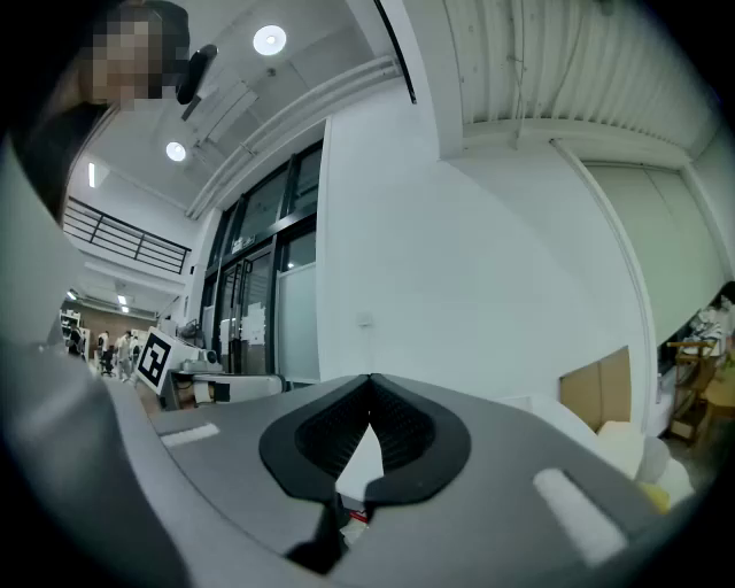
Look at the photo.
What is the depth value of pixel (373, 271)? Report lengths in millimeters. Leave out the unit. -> 1143
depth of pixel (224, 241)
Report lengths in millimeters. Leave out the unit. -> 2987
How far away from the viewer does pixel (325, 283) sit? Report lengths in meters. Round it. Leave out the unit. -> 1.27
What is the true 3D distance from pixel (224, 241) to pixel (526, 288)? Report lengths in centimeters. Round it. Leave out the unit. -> 465
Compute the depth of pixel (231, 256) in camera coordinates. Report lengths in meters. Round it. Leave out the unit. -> 2.48
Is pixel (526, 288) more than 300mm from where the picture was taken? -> yes
